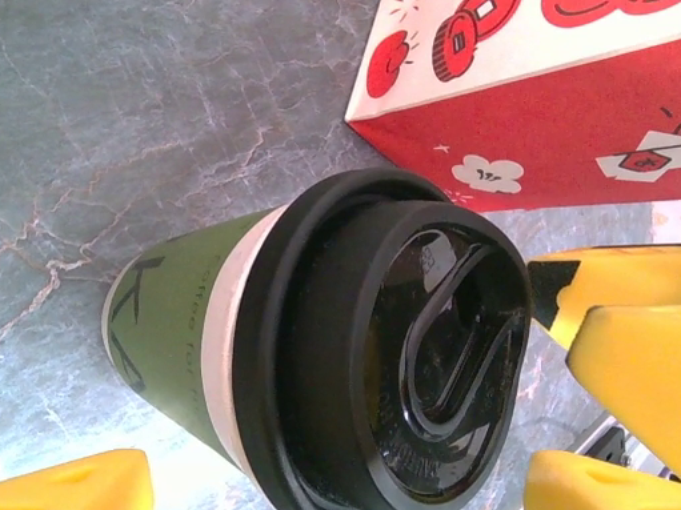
<question>Work out whether the surface at x=376, y=89 or the surface at x=335, y=509 is the more distant one.</question>
<answer>surface at x=376, y=89</answer>
<question>Please compute the straight-line distance between the surface at x=439, y=452 and the surface at x=335, y=509. Report lengths in millimetres. A rough figure will do.</question>
<answer>28</answer>
<question>Please tell me the depth of the surface at x=203, y=397 as seen from the camera. Report lengths in millimetres. A rough figure will do.</question>
<answer>113</answer>
<question>I need the actual distance from the surface at x=424, y=208 to the surface at x=669, y=381, not the on-screen one. Report lengths in millimetres. A rough figure will do.</question>
<answer>55</answer>
